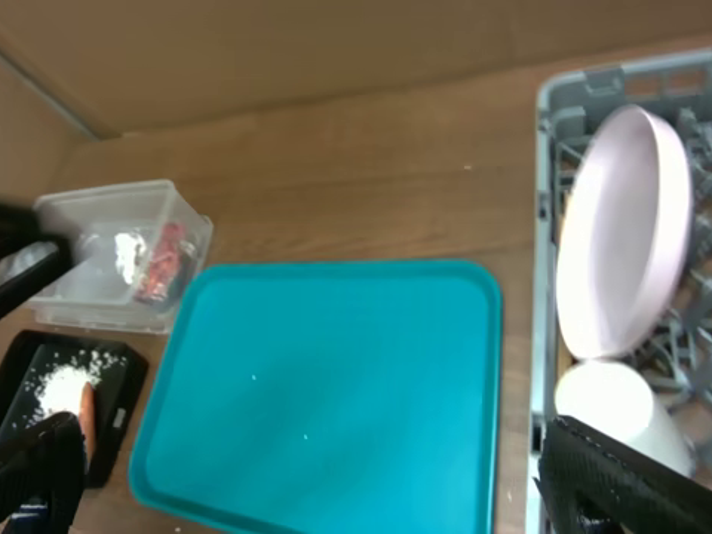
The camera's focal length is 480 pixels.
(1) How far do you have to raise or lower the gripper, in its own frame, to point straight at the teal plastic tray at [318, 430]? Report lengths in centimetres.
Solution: 29.7 cm down.
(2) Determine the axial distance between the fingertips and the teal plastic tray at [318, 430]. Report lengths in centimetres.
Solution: 31.5 cm.
